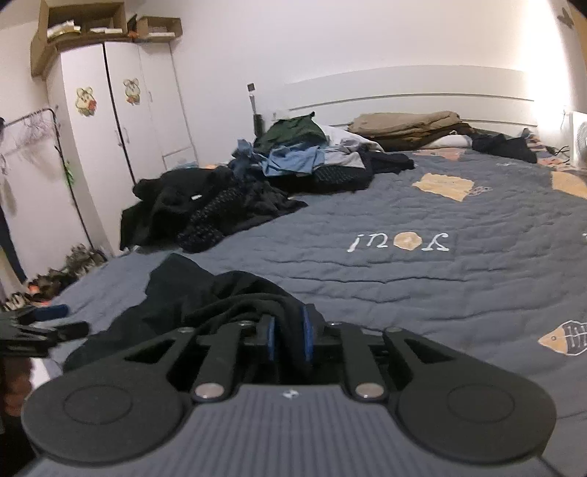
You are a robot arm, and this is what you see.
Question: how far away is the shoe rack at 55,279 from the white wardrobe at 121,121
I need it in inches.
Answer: Around 53.9 in, point to point.

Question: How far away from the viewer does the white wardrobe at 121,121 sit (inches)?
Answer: It's 68.6 in away.

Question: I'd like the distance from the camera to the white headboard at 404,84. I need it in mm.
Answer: Depth: 1392 mm.

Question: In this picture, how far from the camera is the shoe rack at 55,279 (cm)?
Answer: 154.4 cm.

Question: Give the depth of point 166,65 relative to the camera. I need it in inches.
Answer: Maybe 79.3 in.

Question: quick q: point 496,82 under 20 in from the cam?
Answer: No

